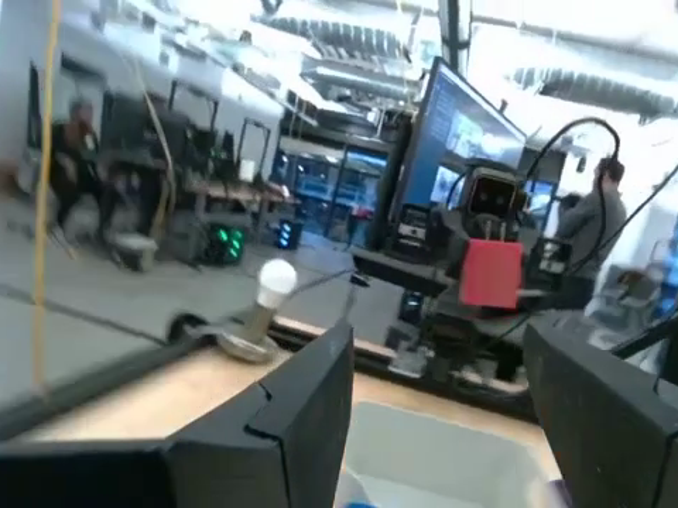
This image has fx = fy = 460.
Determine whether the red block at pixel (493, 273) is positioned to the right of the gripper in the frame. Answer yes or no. Yes
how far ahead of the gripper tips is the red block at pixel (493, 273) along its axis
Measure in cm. That'd be 26.9 centimeters.
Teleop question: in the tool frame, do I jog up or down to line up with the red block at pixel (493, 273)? It's down in the gripper's frame.
